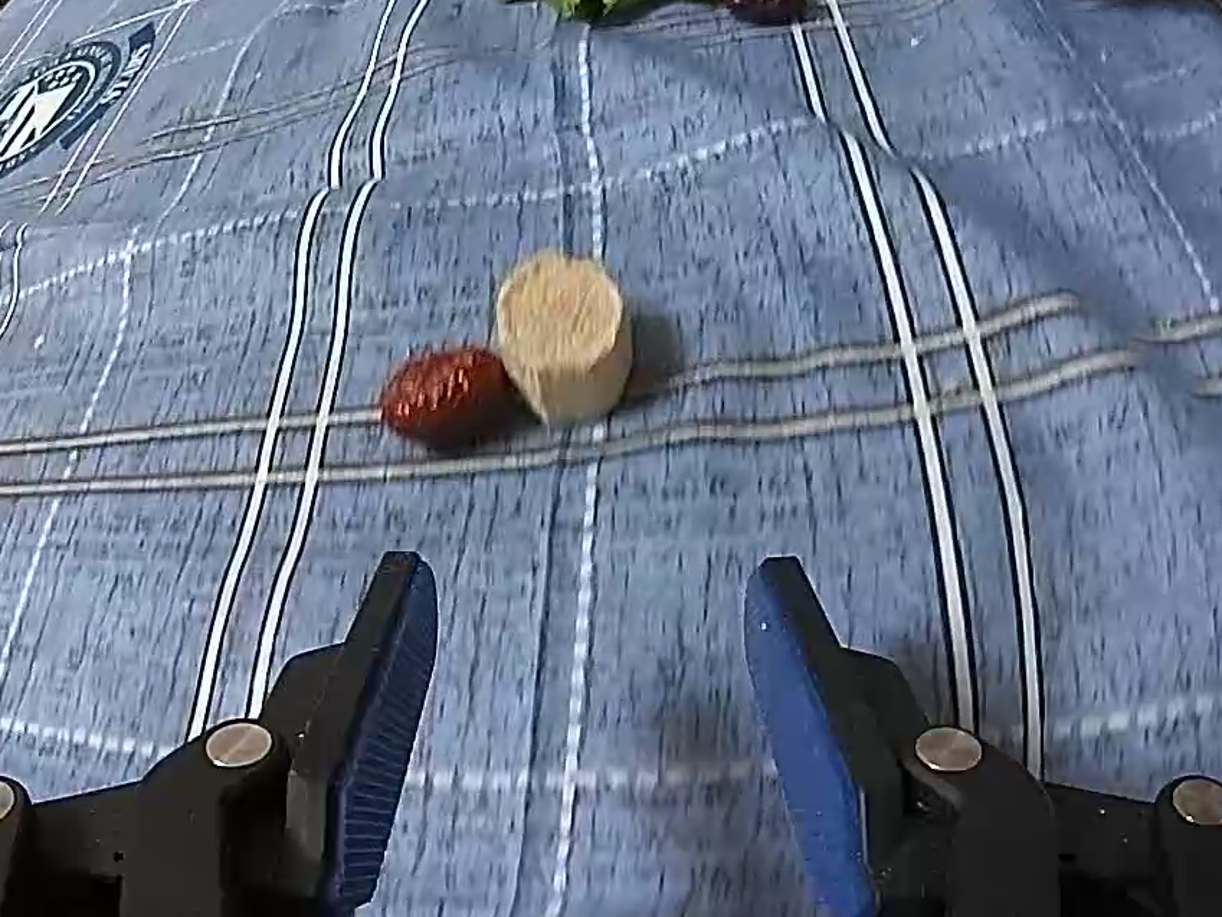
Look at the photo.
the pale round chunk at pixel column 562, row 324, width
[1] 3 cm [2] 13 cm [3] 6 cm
1
